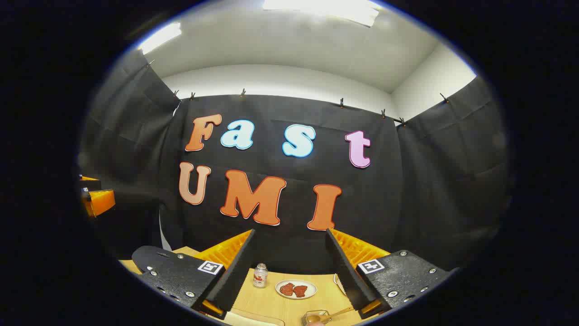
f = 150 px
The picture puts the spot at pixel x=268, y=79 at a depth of 6.0 ft.
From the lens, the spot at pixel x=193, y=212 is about 2.5 ft away.
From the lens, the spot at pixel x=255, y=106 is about 3.1 ft away.
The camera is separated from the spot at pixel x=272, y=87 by 5.9 ft.
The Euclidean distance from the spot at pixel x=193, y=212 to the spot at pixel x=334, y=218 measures 2.9 ft.
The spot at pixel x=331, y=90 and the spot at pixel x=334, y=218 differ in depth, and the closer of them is the spot at pixel x=334, y=218.
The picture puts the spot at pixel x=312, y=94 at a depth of 6.0 ft.
